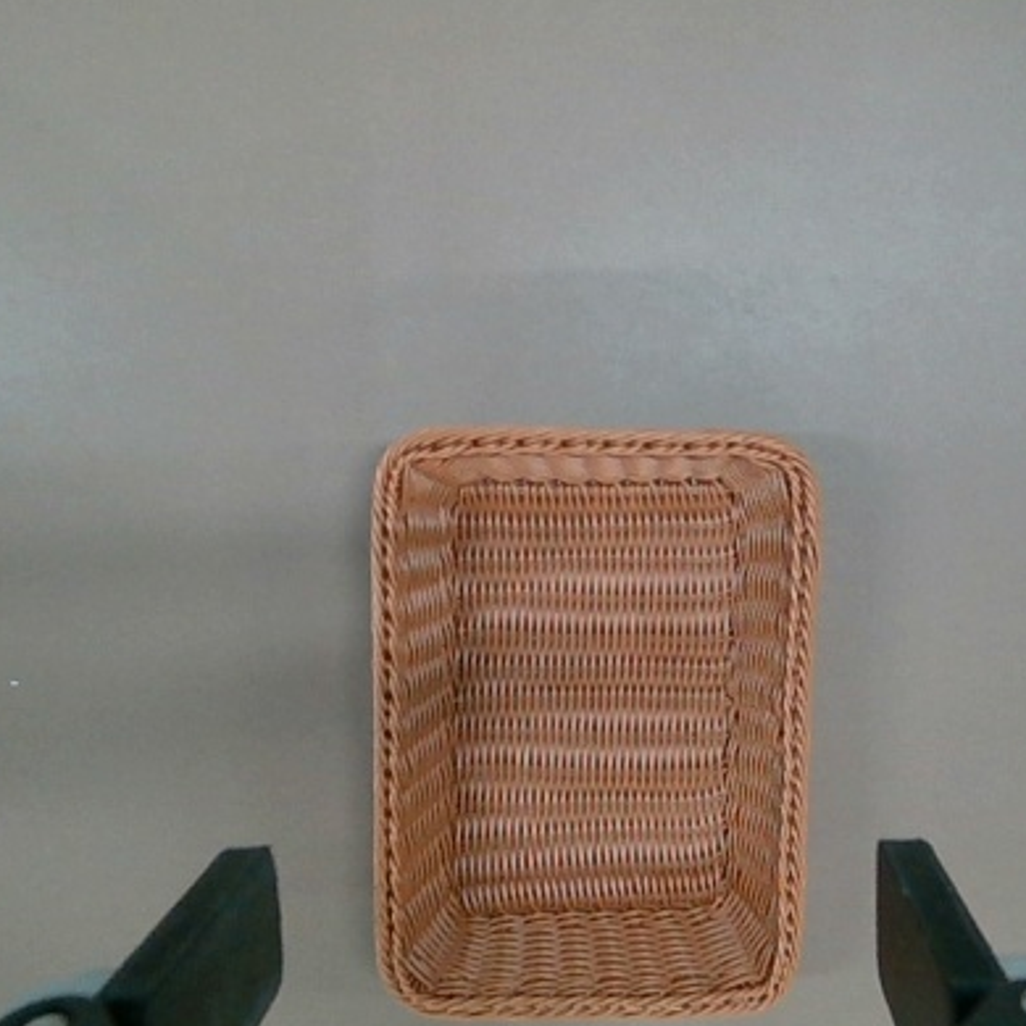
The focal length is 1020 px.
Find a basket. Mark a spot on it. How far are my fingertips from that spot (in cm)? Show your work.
Where the fingertips would meet: at (578, 861), depth ~ 16.4 cm
Basket: at (595, 598), depth ~ 61.8 cm
Forward = object depth - fingertip depth = 61.8 - 16.4 = 45.4 cm
Right of the fingertips ~ -1.9 cm
Down from the fingertips ~ 0.5 cm
Straight-line distance = sqrt(forward**2 + right**2 + down**2) = sqrt(45.4**2 + (-1.9)**2 + 0.5**2) = 45.4 cm
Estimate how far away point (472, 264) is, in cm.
59.4
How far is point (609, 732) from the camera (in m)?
0.626
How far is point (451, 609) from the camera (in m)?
0.614
